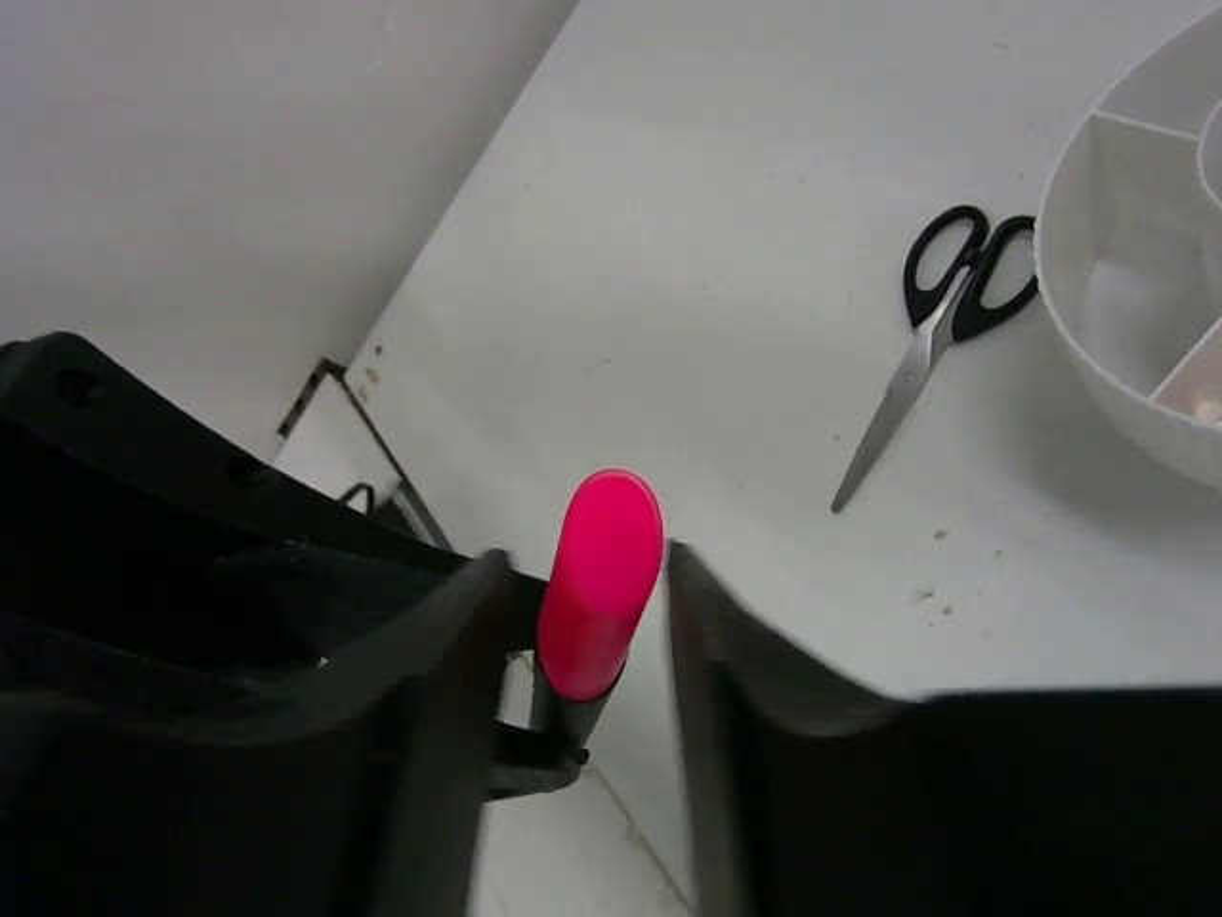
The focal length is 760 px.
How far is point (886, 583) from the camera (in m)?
0.335
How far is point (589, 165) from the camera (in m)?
0.564
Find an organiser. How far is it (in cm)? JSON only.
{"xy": [1070, 287], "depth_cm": 26.5}
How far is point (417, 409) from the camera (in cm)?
61.8
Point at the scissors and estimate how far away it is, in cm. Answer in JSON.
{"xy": [946, 316], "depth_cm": 34.9}
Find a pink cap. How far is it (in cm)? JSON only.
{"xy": [602, 575], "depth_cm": 11.3}
